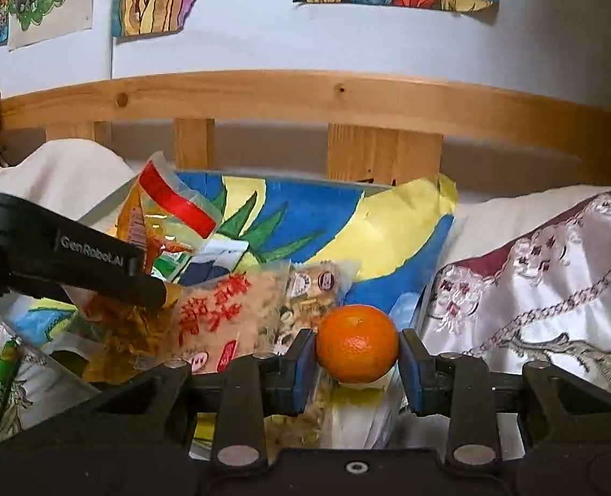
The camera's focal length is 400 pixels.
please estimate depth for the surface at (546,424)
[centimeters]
roughly 6.0 cm
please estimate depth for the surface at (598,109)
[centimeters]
roughly 31.3 cm
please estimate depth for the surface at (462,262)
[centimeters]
roughly 26.8 cm
